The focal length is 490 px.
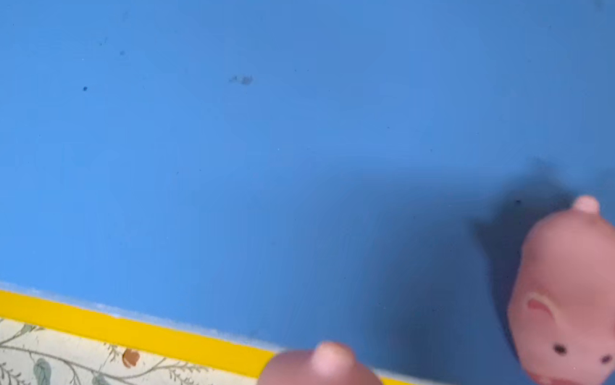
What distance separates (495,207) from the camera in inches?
6.60

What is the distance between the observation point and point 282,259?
167 mm

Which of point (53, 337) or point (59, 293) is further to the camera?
point (53, 337)

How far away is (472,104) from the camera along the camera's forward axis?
18.5 centimetres

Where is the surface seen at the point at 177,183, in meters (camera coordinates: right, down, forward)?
(-0.049, -0.004, 0.184)

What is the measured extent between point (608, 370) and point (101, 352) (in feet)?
0.905

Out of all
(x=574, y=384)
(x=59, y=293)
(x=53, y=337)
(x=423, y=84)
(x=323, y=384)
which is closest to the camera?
(x=323, y=384)

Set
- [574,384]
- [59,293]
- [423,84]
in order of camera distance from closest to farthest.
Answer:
[574,384] < [59,293] < [423,84]

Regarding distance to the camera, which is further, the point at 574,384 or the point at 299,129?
the point at 299,129

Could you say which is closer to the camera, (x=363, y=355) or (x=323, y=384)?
(x=323, y=384)

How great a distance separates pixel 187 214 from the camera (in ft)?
0.584

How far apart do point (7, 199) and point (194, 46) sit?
0.303 ft

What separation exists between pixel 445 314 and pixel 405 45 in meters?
0.103

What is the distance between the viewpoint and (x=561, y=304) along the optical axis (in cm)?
13.0

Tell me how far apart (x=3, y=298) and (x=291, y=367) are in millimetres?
298

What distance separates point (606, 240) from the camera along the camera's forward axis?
0.445ft

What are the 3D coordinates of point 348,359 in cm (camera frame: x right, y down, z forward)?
(0.7, 2.8, 8.8)

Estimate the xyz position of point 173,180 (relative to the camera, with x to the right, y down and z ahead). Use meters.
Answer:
(-0.050, -0.005, 0.184)

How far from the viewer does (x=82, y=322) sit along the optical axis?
1.009ft

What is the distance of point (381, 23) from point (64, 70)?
0.453ft

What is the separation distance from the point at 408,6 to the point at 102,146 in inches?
5.44

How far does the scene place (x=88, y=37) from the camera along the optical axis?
0.218 meters

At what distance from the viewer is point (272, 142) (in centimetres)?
18.7
